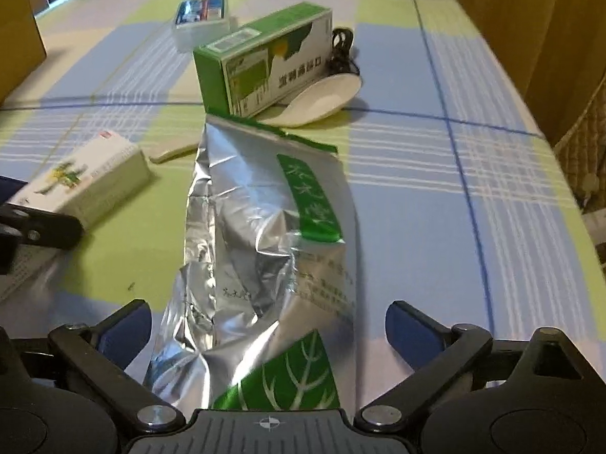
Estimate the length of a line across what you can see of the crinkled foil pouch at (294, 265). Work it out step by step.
Actual size ≈ 6.2 cm
Edge pixels: (184, 265), (355, 265)
Size in the image = 355 − 184 = 171 px
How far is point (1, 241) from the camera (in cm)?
12.1
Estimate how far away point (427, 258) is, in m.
0.19
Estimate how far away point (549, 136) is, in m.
0.73
